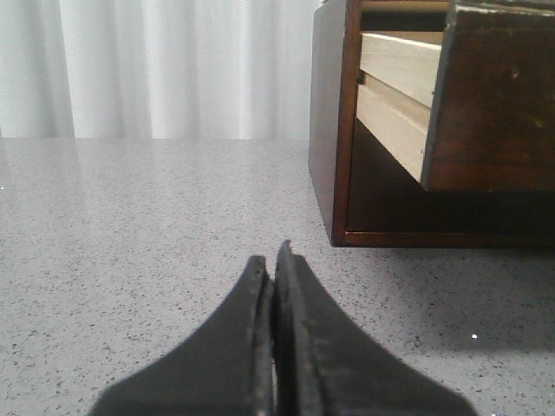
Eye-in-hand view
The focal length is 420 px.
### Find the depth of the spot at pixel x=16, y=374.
Roughly 229 millimeters

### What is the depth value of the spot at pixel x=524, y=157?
Roughly 185 millimeters

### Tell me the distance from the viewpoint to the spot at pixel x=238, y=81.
Roughly 747 millimeters

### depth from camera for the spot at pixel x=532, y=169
Roughly 187 millimeters

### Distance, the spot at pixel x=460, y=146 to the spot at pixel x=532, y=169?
Roughly 34 millimeters

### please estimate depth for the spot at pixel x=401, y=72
Roughly 230 millimeters

